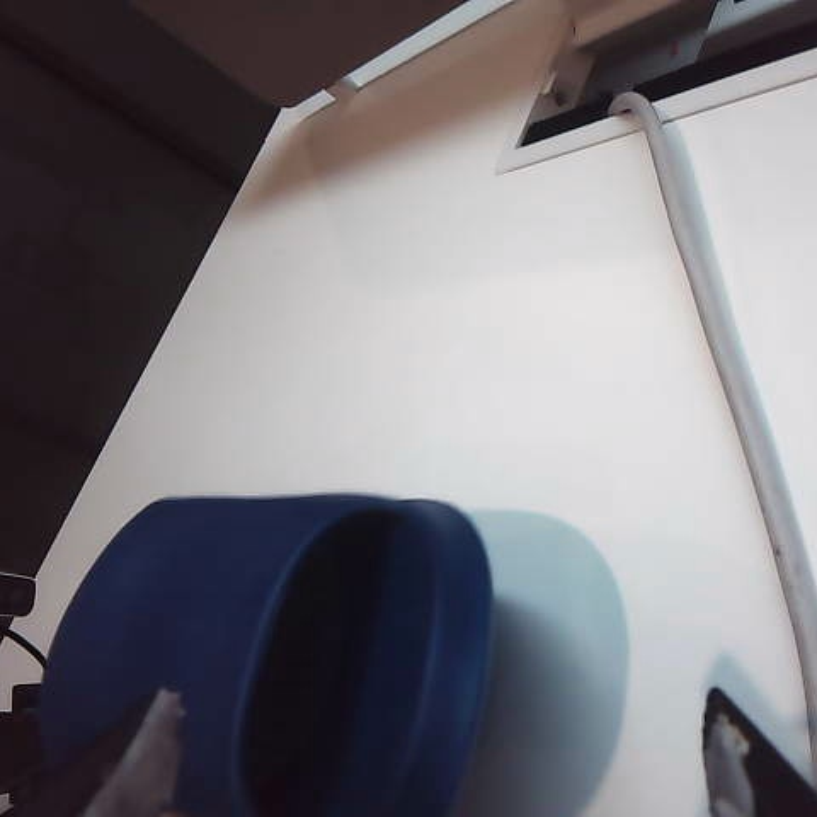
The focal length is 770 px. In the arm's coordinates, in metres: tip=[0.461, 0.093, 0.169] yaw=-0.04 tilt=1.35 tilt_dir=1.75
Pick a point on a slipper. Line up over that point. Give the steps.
Slipper: pixel (217, 632)
Where the gripper would land: below the picture
Offset right in the picture ≈ -0.124 m
Offset up in the picture ≈ 0.056 m
Picture right, in the arm's axes = (cos(yaw), sin(yaw)) = (cos(-0.04), sin(-0.04)) = (0.999, -0.040)
Picture up, in the arm's axes = (-sin(yaw), cos(yaw)) = (0.040, 0.999)
Move = offset right * picture right + offset up * picture up = -0.124 * (0.999, -0.040) + 0.056 * (0.040, 0.999) = (-0.122, 0.061) m
Goal = tip + move = (0.461, 0.093) + (-0.122, 0.061) = (0.339, 0.154) m
Length of the move = sqrt((-0.122)^2 + 0.061^2) = 0.136 m
Lined up before the move (within 0.02 m)? 0.136 >= 0.02, so no
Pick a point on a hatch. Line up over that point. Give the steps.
Hatch: pixel (606, 87)
Where the gripper would land: below the picture
Offset right in the picture ≈ -0.028 m
Offset up in the picture ≈ 0.337 m
Picture right, in the arm's axes = (cos(yaw), sin(yaw)) = (cos(-0.04), sin(-0.04)) = (0.999, -0.040)
Picture up, in the arm's axes = (-sin(yaw), cos(yaw)) = (0.040, 0.999)
Move = offset right * picture right + offset up * picture up = -0.028 * (0.999, -0.040) + 0.337 * (0.040, 0.999) = (-0.014, 0.338) m
Goal = tip + move = (0.461, 0.093) + (-0.014, 0.338) = (0.447, 0.431) m
Length of the move = sqrt((-0.014)^2 + 0.338^2) = 0.338 m
Lined up before the move (within 0.02 m)? 0.338 >= 0.02, so no
